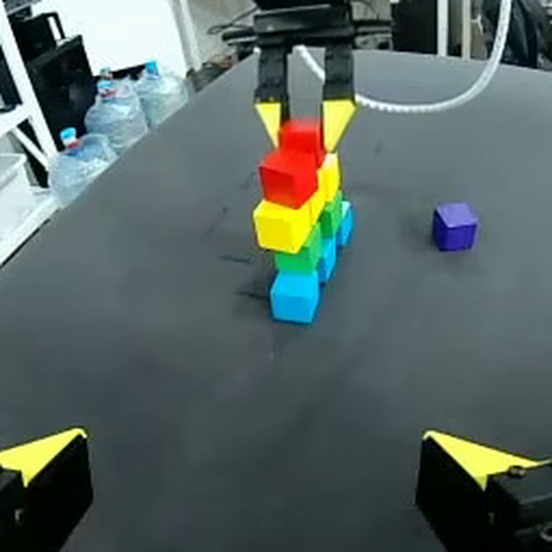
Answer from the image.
Width of the red cube at (286, 174) please.
A) 1.0 in B) 1.6 in
Answer:
B) 1.6 in
Say how far the red cube at (286, 174) is from the yellow cube at (282, 228).
A) 1.5 in B) 2.3 in C) 3.5 in D) 5.3 in
Answer:
A) 1.5 in
